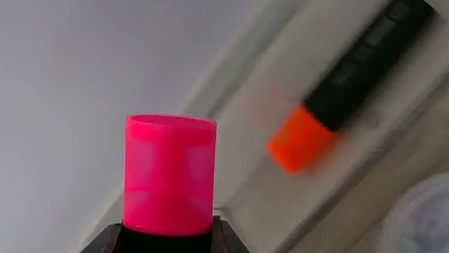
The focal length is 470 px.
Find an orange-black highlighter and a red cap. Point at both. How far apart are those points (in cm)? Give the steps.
Orange-black highlighter: at (381, 45), depth ≈ 22.2 cm
Red cap: at (168, 199), depth ≈ 12.4 cm
Offset across the image ≈ 11.9 cm
Depth offset = 22.2 - 12.4 = 9.8 cm
Total distance = √(offset across the image² + depth offset²) = √(11.9² + 9.8²) = 15.4 cm
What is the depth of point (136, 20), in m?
0.284
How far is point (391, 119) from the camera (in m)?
0.226
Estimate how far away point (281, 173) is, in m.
0.273
